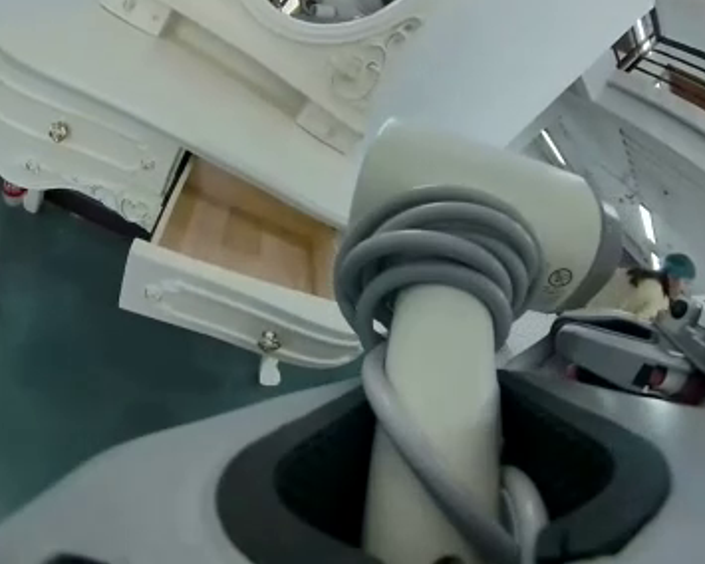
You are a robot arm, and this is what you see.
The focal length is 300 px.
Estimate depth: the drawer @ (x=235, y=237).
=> 0.580 metres.
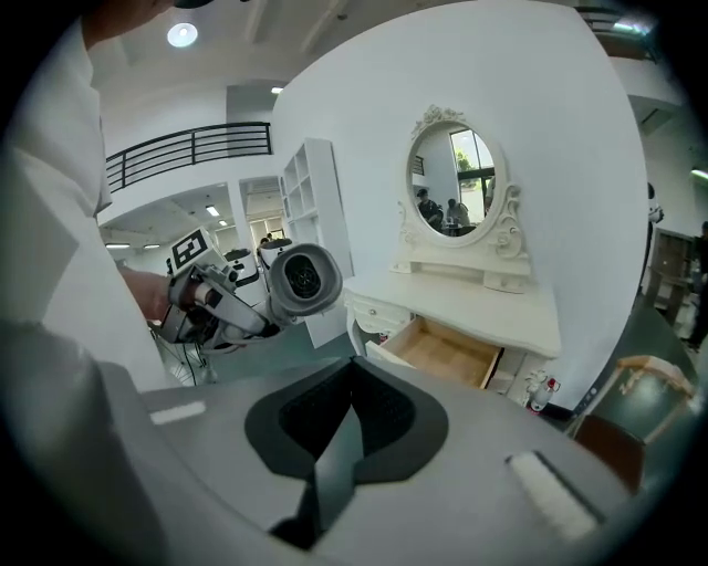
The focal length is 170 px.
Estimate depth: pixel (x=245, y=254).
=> 2.212 metres.
